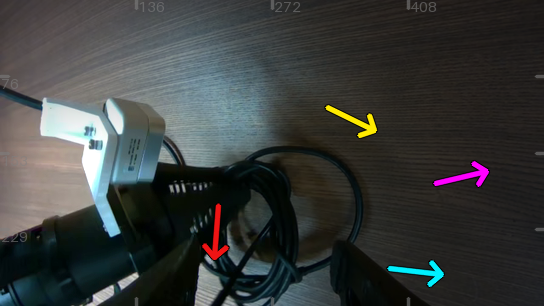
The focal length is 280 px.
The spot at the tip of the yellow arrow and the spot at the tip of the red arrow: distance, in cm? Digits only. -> 18.0
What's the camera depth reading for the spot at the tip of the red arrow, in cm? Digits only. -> 25.7
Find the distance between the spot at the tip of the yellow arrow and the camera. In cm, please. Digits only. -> 20.1
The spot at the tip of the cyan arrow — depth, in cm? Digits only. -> 19.0
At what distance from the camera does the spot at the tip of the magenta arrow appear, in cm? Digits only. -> 17.1
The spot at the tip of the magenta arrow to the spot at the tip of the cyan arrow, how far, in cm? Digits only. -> 7.8
